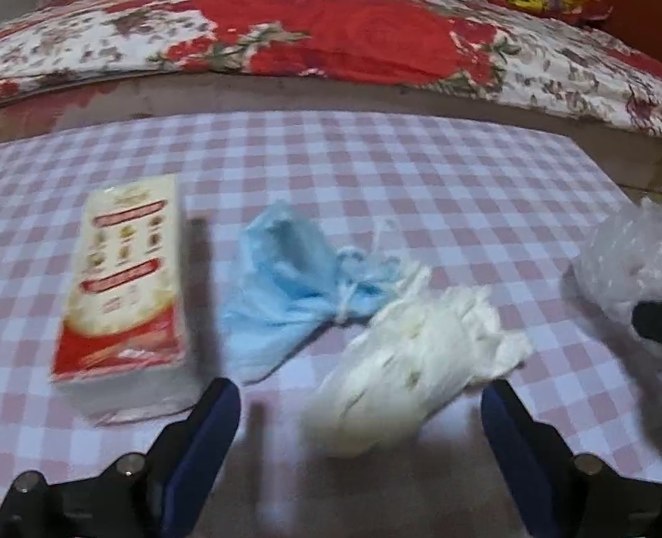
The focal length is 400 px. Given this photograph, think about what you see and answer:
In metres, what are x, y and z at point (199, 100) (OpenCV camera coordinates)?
(-0.121, -0.153, 0.321)

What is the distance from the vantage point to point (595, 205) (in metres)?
0.25

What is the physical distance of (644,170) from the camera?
16.96 inches

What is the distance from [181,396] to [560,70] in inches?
17.95

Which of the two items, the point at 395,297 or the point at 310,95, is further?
the point at 310,95

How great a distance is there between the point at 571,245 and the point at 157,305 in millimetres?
232

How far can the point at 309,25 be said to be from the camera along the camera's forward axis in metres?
0.32

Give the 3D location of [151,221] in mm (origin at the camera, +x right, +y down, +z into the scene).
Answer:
(-78, -21, 158)

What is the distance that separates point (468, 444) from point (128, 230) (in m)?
0.16

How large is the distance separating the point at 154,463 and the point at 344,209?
176 millimetres

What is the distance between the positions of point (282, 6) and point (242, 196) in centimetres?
23.9

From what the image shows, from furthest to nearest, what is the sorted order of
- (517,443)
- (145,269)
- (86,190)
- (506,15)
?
(506,15)
(86,190)
(145,269)
(517,443)

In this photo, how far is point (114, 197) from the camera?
169 mm

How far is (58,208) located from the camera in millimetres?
214

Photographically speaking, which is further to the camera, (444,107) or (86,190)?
(444,107)

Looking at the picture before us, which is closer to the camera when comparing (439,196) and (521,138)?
(439,196)

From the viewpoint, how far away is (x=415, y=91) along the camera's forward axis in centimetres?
33.6

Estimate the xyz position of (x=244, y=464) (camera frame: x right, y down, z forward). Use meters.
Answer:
(-0.031, 0.068, 0.123)

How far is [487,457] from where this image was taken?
4.95 inches

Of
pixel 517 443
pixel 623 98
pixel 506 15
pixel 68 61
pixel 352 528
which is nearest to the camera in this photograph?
pixel 517 443

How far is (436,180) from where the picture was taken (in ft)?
0.83

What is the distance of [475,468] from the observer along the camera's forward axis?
0.12 m

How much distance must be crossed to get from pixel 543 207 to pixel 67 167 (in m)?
0.35
